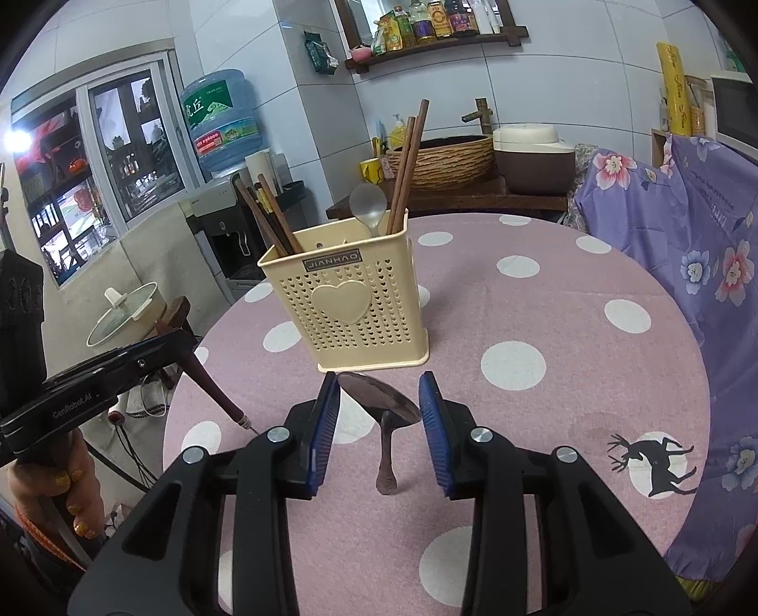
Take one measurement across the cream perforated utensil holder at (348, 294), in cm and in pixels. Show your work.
True size ≈ 13.3 cm
Opposite edges: (285, 308), (417, 286)
Size in pixels = √((417 - 285)² + (308 - 286)²) = 134 px
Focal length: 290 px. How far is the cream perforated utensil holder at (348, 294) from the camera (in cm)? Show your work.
Distance from the camera = focal length · true size / size in pixels = 290 · 13.3 / 134 = 28.8 cm
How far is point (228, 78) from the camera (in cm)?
68.2
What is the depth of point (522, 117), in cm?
86.9
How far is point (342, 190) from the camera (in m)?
1.076
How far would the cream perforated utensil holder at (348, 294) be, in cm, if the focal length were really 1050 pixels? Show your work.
Distance from the camera = focal length · true size / size in pixels = 1050 · 13.3 / 134 = 104.2 cm
